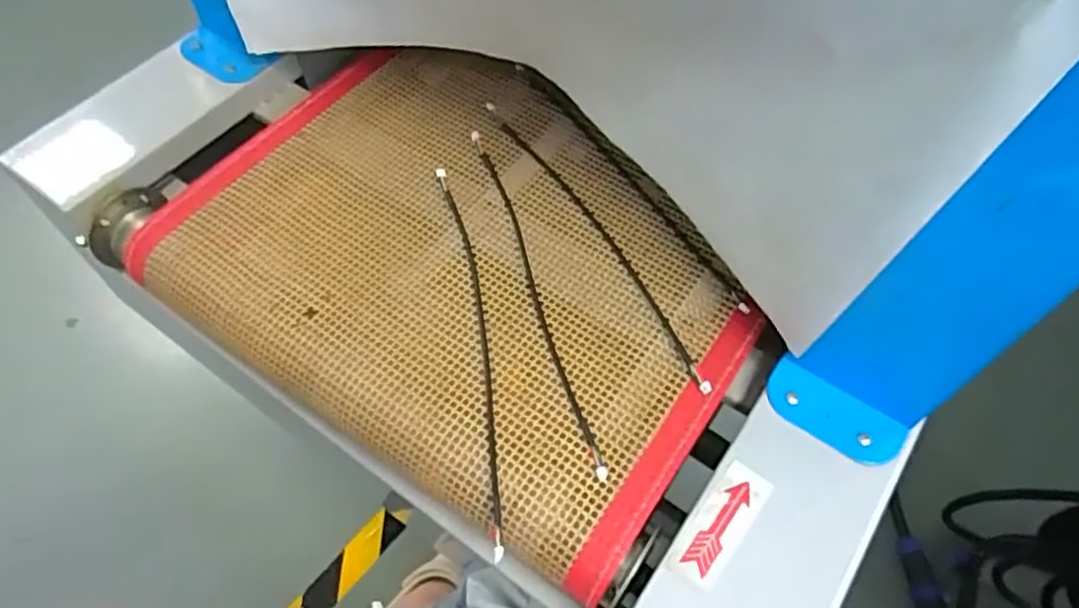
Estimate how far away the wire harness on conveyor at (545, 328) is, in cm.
47.0
